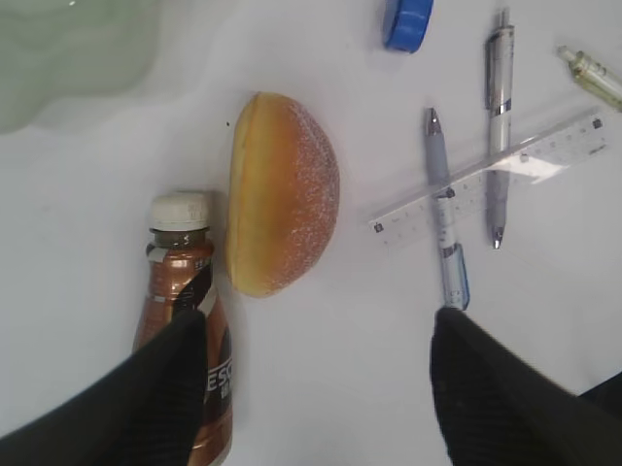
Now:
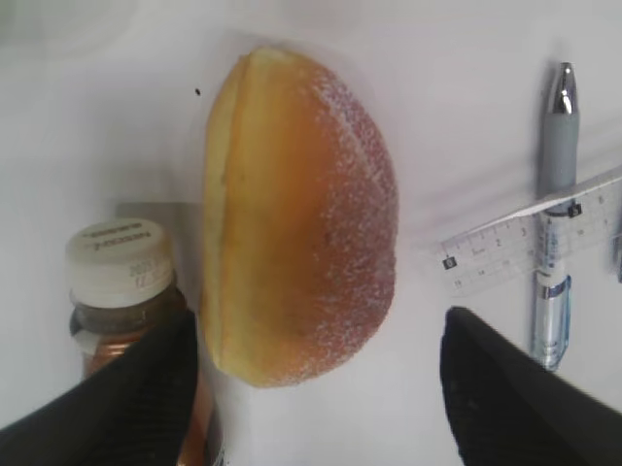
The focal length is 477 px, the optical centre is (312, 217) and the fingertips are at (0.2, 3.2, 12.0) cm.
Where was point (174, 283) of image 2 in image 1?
[208, 229]
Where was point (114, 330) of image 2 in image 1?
[175, 246]
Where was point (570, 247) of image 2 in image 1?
[453, 218]
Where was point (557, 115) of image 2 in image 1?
[431, 135]
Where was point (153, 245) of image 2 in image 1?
[200, 197]
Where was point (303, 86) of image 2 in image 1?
[285, 105]
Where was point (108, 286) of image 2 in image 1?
[175, 217]
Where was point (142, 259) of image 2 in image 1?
[195, 202]
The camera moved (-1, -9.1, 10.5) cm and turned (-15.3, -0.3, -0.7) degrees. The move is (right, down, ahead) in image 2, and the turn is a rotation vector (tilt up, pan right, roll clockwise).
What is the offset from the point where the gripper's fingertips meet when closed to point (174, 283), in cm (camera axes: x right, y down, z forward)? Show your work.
In image 1: (208, 229)
Lens distortion: small
Without the rotation = (208, 229) rotated by (15.3, 0.3, 0.7) degrees = (208, 98)
Disparity in y = 98 - 283 = -185 px
Pixels from centre = 98 - 217 = -119 px
Depth = (focal length * move down - pixels from centre * move ahead) / disparity = (477 * (-9.1) - (-119) * 10.5) / (-185) = (-4340.7 - (-1249.5)) / (-185) = -3091.2 / (-185) = 16.7 cm
Right of the camera = (x - centre x) * depth / focal length = (174 - 312) * 16.7 / 477 = -4.8 cm
Down from the camera = (y - centre y) * depth / focal length = (283 - 217) * 16.7 / 477 = 2.3 cm
Offset = (right, down, depth) - fingertips = (-4.8, 2.3, 16.7) - (0.2, 3.2, 12.0) = (-5.0, -0.9, 4.7) cm
Between the fingers? no
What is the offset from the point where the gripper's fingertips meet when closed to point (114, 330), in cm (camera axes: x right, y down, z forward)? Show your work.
In image 1: (175, 246)
Lens distortion: small
Without the rotation = (175, 246) rotated by (15.3, 0.3, 0.7) degrees = (175, 116)
Disparity in y = 116 - 330 = -214 px
Pixels from centre = 116 - 217 = -101 px
Depth = (focal length * move down - pixels from centre * move ahead) / disparity = (477 * (-9.1) - (-101) * 10.5) / (-214) = (-4340.7 - (-1060.5)) / (-214) = -3280.2 / (-214) = 15.3 cm
Right of the camera = (x - centre x) * depth / focal length = (114 - 312) * 15.3 / 477 = -6.4 cm
Down from the camera = (y - centre y) * depth / focal length = (330 - 217) * 15.3 / 477 = 3.6 cm
Offset = (right, down, depth) - fingertips = (-6.4, 3.6, 15.3) - (0.2, 3.2, 12.0) = (-6.6, 0.4, 3.3) cm
Between the fingers? no
